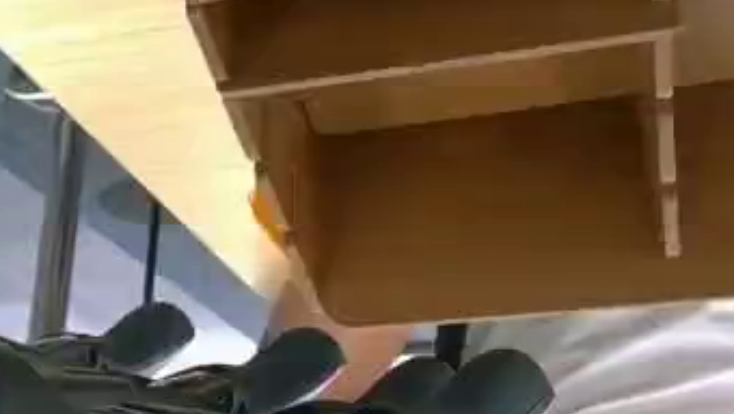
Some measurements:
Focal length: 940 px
What's the depth of the surface at [560, 37] in this frame? -> 20.1 cm
Pick the farther one: the surface at [327, 242] or the surface at [154, 16]. -> the surface at [154, 16]
So how far is the surface at [154, 16] from the surface at [719, 339]? -> 57.4 cm
If I'm looking through this camera, how far away is the surface at [365, 126]? -> 28.6 cm
Find the real distance, not the image one, between the surface at [327, 242] and the surface at [568, 100]. -> 8.1 cm
What is the distance between the surface at [264, 39] and the surface at [560, 37], measured point to point? -> 6.8 cm
